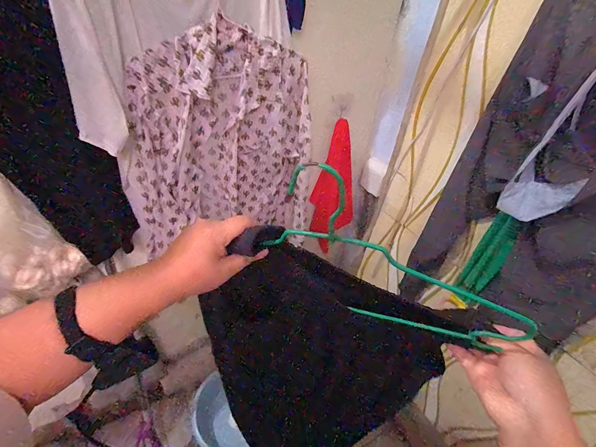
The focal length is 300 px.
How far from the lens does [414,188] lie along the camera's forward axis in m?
0.95

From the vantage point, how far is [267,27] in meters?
0.65

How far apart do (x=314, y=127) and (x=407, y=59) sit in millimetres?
318

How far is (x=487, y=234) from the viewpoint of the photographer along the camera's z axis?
0.76m

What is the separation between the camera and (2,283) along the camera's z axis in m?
0.62

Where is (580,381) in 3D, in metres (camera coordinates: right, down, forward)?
(0.600, 0.339, 0.677)

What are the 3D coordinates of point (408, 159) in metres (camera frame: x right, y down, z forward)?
(0.330, -0.193, 0.936)

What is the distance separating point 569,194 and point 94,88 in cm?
88.5

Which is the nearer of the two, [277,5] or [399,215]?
[277,5]

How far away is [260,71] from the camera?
26.30 inches

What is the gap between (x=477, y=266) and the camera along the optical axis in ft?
2.60

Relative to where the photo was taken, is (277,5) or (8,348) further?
(277,5)

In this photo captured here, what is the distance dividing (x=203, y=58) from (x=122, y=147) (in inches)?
9.69

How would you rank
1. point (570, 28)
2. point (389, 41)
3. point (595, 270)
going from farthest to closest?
point (389, 41) → point (595, 270) → point (570, 28)

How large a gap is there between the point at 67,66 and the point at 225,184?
385 mm

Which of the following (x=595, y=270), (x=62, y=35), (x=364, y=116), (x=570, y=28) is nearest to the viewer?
(x=62, y=35)

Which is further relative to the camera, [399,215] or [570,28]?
[399,215]

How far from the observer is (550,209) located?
593 mm

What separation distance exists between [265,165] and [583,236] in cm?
68.1

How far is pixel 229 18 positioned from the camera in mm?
605

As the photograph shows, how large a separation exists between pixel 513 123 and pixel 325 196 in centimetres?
55.6

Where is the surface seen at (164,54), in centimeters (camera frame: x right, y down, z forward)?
(-26.1, -32.9, 57.6)

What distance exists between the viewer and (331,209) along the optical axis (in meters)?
1.09
